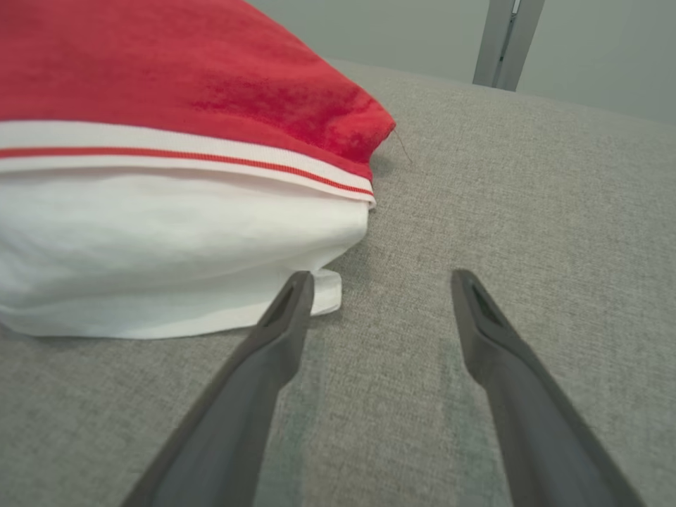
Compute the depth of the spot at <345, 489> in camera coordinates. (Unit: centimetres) 9.5cm.
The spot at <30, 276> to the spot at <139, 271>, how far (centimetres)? My estimate is 3.0cm.
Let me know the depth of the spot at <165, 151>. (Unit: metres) Its depth is about 0.115m.
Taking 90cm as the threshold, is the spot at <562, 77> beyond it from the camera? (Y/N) N
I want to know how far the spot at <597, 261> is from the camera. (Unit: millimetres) 141mm from the camera.
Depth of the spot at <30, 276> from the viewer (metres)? Approximately 0.107m.
